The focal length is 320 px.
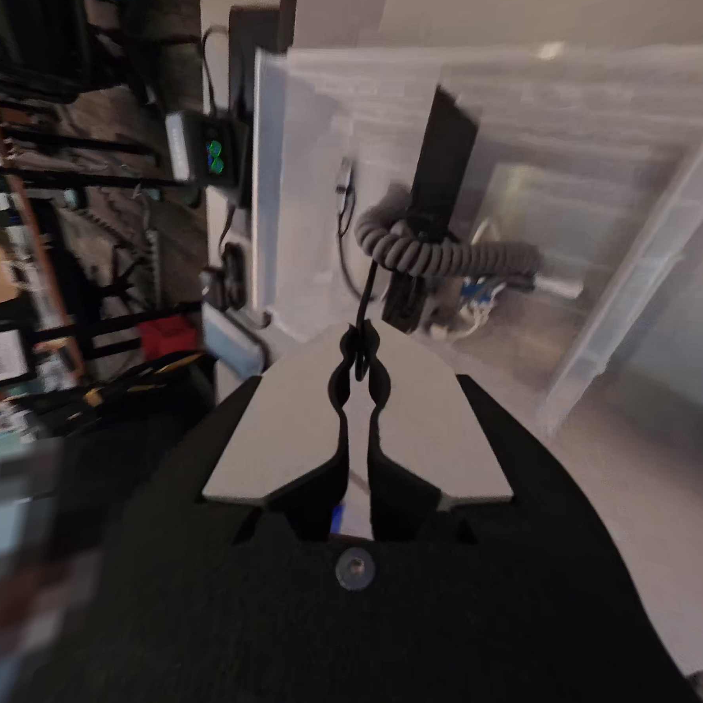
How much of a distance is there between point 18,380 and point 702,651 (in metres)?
1.17

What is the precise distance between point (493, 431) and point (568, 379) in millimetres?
175

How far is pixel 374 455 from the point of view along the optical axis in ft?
0.23

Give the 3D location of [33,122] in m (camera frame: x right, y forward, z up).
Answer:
(-2.670, 2.743, 1.929)

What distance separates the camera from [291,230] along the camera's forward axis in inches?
15.98

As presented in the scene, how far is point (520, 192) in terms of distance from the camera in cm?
23.6

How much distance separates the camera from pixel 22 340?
654 millimetres

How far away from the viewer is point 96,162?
2.23 m

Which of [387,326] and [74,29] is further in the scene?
[74,29]

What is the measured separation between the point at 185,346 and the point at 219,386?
180.8 cm

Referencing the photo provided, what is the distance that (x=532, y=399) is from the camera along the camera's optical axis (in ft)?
0.91

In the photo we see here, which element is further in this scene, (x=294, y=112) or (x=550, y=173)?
(x=294, y=112)

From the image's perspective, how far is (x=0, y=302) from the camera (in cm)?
198.4

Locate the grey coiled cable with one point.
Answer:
(424,252)

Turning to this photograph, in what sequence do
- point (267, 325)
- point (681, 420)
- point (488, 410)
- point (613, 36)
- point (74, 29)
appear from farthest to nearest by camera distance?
point (74, 29)
point (267, 325)
point (681, 420)
point (613, 36)
point (488, 410)

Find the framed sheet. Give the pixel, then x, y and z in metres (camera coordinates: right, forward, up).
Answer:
[0, 357], at (-0.699, 0.659, -0.011)

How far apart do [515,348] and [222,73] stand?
18.72 inches

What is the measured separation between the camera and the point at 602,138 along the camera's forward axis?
7.82 inches

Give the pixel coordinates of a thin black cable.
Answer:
[365, 293]

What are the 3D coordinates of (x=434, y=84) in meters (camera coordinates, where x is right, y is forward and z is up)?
(0.049, 0.183, 0.157)
